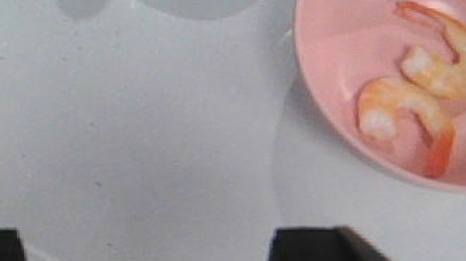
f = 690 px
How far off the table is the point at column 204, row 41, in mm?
0 mm.
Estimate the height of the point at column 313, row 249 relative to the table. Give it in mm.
227 mm.
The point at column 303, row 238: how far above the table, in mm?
224 mm.
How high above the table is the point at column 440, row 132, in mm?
17 mm.
